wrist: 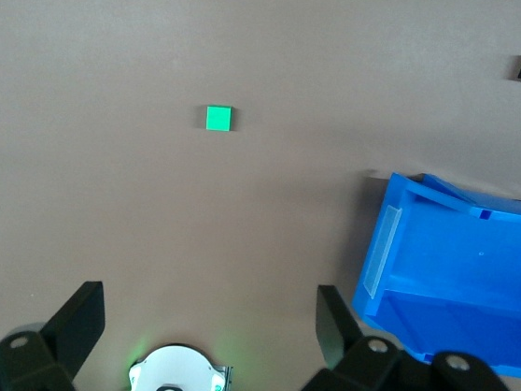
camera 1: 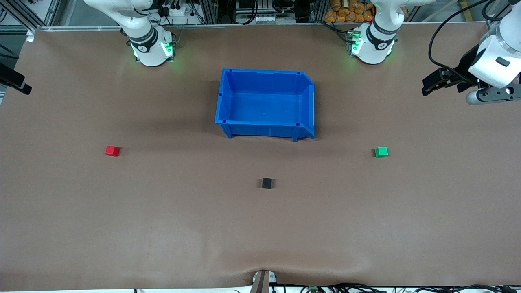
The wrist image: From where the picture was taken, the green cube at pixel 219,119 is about 55.5 cm away.
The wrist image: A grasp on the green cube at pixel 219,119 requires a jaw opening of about 3.7 cm.
